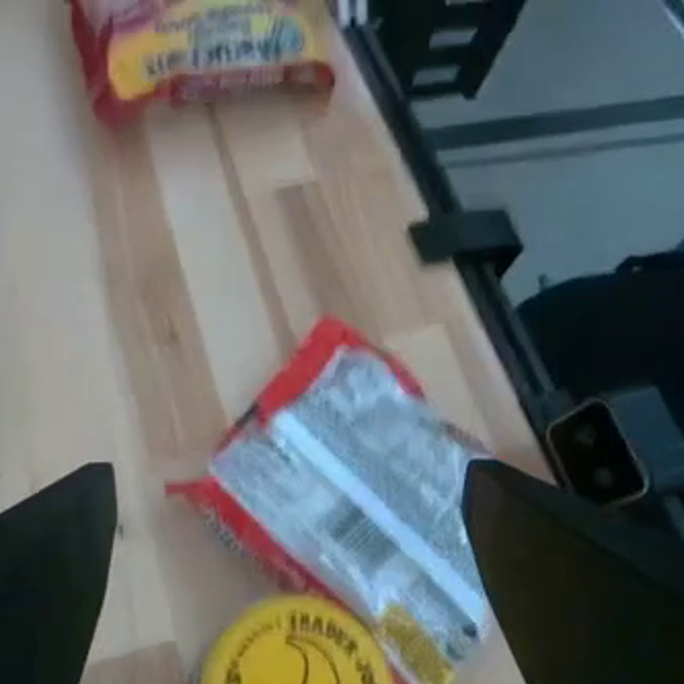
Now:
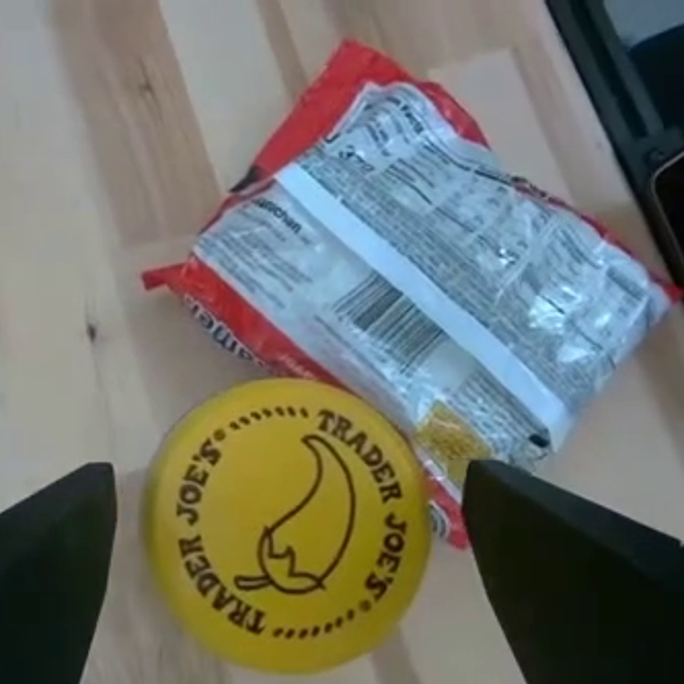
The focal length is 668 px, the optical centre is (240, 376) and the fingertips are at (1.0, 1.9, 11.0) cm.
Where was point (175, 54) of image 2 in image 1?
[195, 314]
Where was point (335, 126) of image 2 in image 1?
[316, 379]
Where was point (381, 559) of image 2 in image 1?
out of view
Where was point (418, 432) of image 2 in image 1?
[376, 623]
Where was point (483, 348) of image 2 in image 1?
[426, 558]
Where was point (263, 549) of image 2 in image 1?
out of view
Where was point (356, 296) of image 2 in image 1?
[331, 514]
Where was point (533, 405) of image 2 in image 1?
[463, 605]
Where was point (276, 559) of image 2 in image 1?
out of view
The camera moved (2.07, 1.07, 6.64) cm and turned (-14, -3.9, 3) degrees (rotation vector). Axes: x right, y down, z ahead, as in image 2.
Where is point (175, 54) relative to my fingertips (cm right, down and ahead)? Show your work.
In image 1: (195, 314)
Lens distortion: small
Corrected for the turn = (195, 314) rotated by (14, 3.9, -3) degrees = (232, 144)
Disparity in y = 144 - 54 = 90 px
Pixels from centre = 144 - 376 = -232 px
Depth = (focal length * move down - pixels from centre * move ahead) / disparity = (668 * 1.07 - (-232) * 6.64) / 90 = (714.76 - (-1540.48)) / 90 = 2255.24 / 90 = 25.1 cm
Right of the camera = (x - centre x) * depth / focal length = (175 - 240) * 25.1 / 668 = -2.4 cm
Down from the camera = (y - centre y) * depth / focal length = (54 - 376) * 25.1 / 668 = -12.1 cm
From the fingertips = (right, down, depth) - fingertips = (-2.4, -12.1, 25.1) - (1.0, 1.9, 11.0) = (-3.4, -14.0, 14.1) cm
Between the fingers? no
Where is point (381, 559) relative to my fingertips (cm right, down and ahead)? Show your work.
In image 1: out of view, so can't triangulate
Depth ~ 10.7 cm
Right of the camera = (x - centre x) * depth / focal length = (381 - 240) * 10.7 / 668 = 2.3 cm
Down from the camera = (y - centre y) * depth / focal length = (559 - 376) * 10.7 / 668 = 2.9 cm
From the fingertips = (right, down, depth) - fingertips = (2.3, 2.9, 10.7) - (1.0, 1.9, 11.0) = (1.3, 1.0, -0.3) cm
Between the fingers? yes
